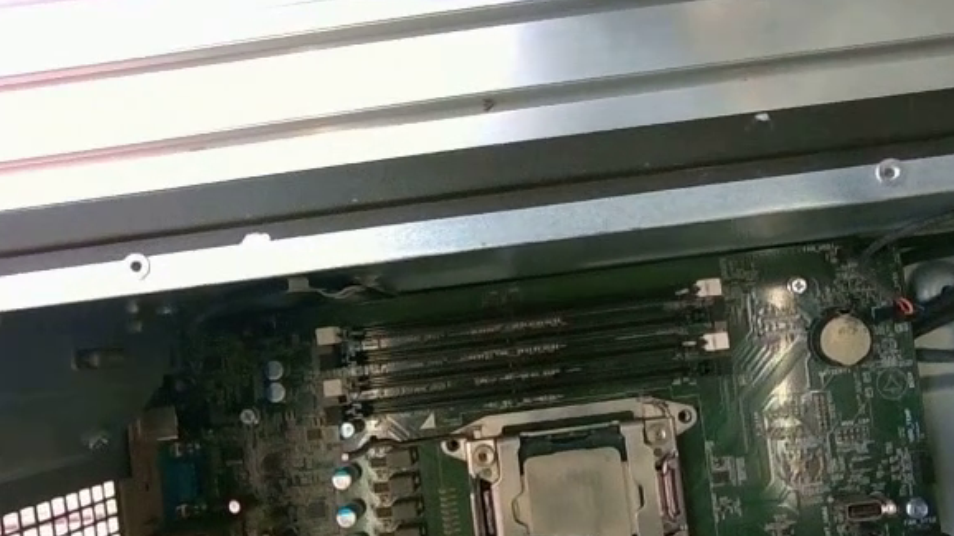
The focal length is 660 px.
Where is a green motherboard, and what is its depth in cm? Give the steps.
Location: (324, 460)
Endpoints: (207, 529), (930, 460)
Size in the image = √((930 - 207)² + (529 - 460)²) = 726 px
True size ≈ 28.2 cm
Distance from the camera = focal length × true size / size in the image = 660 × 28.2 / 726 = 25.6 cm
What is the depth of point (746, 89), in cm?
29.1
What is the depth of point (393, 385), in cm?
26.5
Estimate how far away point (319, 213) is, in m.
0.119
